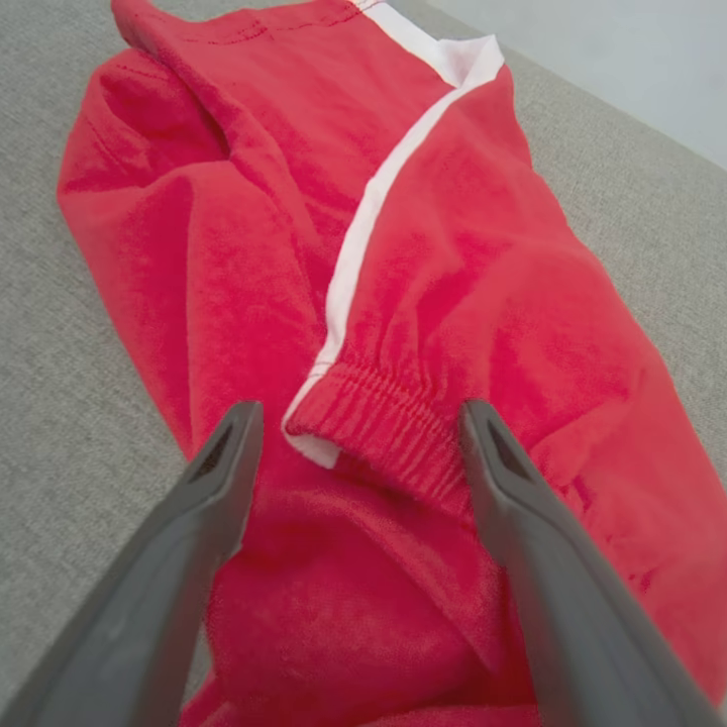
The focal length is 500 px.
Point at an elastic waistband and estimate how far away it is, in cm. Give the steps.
Pixel: (387, 429)
Endpoints: (379, 474), (420, 394)
Apparent size = √((420 - 379)² + (474 - 394)²) = 90 px
Actual size ≈ 2.1 cm
Depth = focal length · actual size / apparent size = 500 · 2.1 / 90 = 11.7 cm
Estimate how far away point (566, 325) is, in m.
0.132
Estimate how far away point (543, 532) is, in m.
0.074
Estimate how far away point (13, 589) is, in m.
0.107
